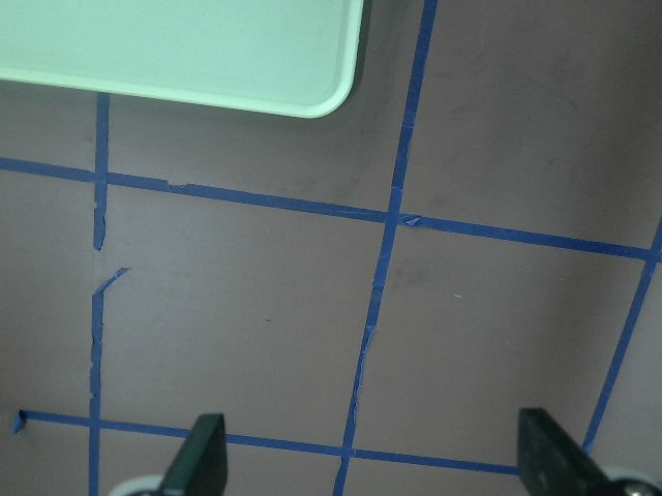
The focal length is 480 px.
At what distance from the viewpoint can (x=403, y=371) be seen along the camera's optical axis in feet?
1.466

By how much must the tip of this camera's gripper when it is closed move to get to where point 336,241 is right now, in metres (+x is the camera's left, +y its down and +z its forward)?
(0.009, -0.065, 0.250)

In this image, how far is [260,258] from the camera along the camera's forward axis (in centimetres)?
41.4

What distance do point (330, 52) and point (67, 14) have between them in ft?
0.651

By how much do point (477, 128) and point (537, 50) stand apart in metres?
0.073

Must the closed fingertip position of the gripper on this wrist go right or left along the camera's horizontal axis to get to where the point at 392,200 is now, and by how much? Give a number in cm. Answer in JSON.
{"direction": "right", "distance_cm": 3.8}

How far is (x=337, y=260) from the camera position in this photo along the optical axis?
1.364 ft

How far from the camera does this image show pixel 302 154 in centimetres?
39.0

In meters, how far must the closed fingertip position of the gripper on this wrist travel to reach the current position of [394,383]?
0.301

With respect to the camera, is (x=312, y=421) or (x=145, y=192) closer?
(x=145, y=192)

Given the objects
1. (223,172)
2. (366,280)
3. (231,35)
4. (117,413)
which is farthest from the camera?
(117,413)

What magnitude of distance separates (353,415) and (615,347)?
25.3 cm

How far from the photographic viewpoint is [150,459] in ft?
1.535

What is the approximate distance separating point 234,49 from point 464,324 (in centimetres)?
30.3

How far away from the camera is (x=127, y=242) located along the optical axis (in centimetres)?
40.7

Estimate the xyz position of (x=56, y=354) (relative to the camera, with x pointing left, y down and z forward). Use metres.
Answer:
(0.251, 0.096, 0.435)

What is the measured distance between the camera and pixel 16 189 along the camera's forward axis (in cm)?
39.3

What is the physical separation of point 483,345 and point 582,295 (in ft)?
0.323

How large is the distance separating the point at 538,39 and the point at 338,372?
12.79 inches

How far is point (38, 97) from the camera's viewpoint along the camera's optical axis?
374 millimetres

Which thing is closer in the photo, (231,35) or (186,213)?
(231,35)

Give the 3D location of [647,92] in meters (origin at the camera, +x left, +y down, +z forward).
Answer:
(-0.251, -0.126, 0.381)

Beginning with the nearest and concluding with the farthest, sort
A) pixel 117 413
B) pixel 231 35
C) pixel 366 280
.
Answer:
pixel 231 35 < pixel 366 280 < pixel 117 413

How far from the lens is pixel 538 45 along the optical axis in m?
0.370

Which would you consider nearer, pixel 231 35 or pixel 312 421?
pixel 231 35

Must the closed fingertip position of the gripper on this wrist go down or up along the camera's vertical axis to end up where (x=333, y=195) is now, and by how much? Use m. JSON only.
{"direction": "up", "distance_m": 0.103}

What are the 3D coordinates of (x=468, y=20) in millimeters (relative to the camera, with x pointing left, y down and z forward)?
(-103, -175, 365)
